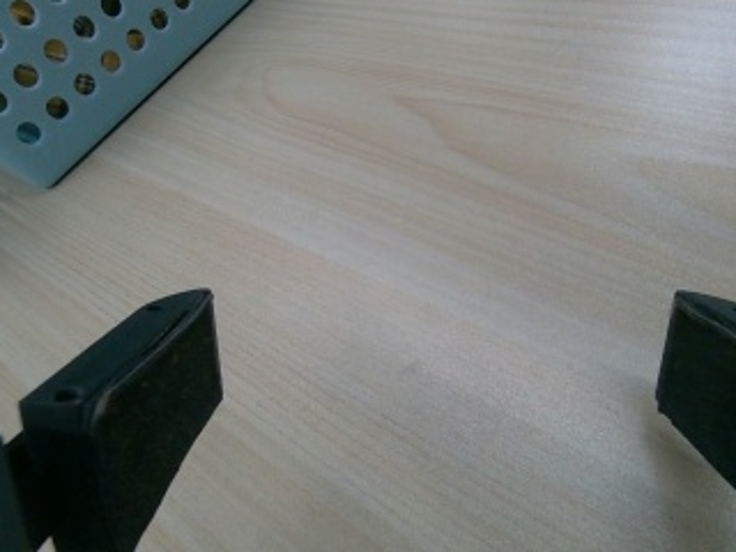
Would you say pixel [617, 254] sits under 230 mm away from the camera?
Yes.
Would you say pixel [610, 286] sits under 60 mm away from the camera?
No.
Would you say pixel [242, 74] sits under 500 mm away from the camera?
Yes.
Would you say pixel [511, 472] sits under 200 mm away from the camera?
Yes.
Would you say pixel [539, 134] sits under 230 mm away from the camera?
Yes.
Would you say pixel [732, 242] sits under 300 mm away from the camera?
Yes.
